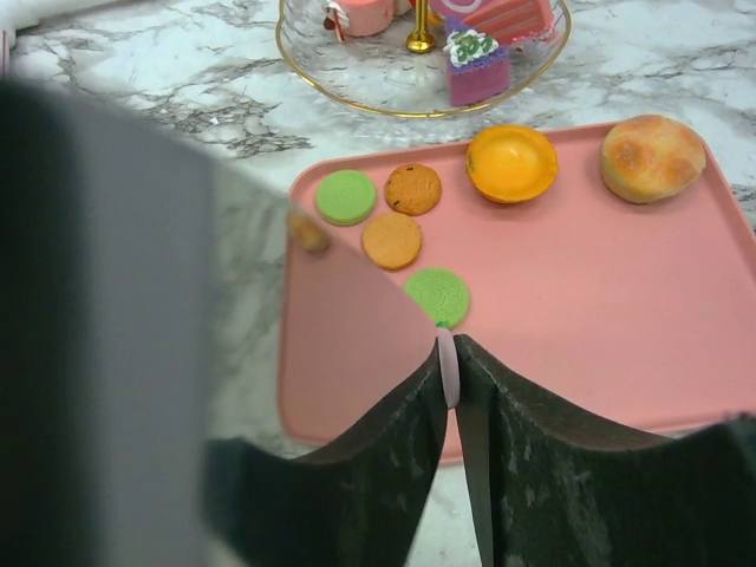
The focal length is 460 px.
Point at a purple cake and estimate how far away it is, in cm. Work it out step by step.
Position in the image: (478, 62)
Opposite edges: (448, 63), (508, 56)
Span in the image = √((508 − 448)² + (63 − 56)²) = 60 px
Physical span ≈ 4.7 cm
Depth = focal length × physical span ÷ span in the image = 460 × 4.7 ÷ 60 = 36.0 cm
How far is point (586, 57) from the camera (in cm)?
39.2
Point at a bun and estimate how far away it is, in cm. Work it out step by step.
Position in the image: (652, 154)
Opposite edges: (602, 170), (702, 143)
Span in the image = √((702 − 602)² + (170 − 143)²) = 104 px
Physical span ≈ 6.6 cm
Depth = focal length × physical span ÷ span in the image = 460 × 6.6 ÷ 104 = 29.2 cm
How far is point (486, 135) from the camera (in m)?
0.33
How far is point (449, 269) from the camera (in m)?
0.32
